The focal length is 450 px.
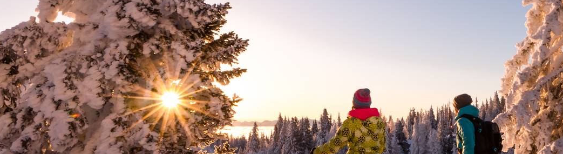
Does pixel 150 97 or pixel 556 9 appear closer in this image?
pixel 150 97

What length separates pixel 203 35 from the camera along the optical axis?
7.22 m

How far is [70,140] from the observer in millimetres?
6846

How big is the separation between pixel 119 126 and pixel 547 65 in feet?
27.8

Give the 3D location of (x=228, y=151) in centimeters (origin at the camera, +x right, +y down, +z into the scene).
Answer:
(-84, 126, 798)

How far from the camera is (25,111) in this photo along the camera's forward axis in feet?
23.1

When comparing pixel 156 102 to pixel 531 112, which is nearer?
pixel 156 102

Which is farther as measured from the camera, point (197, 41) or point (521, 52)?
point (521, 52)

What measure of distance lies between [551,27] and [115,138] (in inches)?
318

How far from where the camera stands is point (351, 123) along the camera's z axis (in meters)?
6.81

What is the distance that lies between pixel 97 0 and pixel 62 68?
1390 millimetres

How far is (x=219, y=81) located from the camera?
7.23 m

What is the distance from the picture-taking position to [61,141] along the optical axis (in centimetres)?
667

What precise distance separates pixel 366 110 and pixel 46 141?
181 inches

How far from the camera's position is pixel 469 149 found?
642cm

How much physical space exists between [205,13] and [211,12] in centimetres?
9

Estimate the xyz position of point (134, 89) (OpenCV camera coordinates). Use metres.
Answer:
(-2.03, 0.19, 6.97)

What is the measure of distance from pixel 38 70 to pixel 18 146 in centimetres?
128

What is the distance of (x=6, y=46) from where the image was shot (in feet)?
23.5

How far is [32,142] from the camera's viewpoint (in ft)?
22.7

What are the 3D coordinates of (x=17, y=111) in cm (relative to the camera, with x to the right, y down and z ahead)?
(-357, 47, 706)
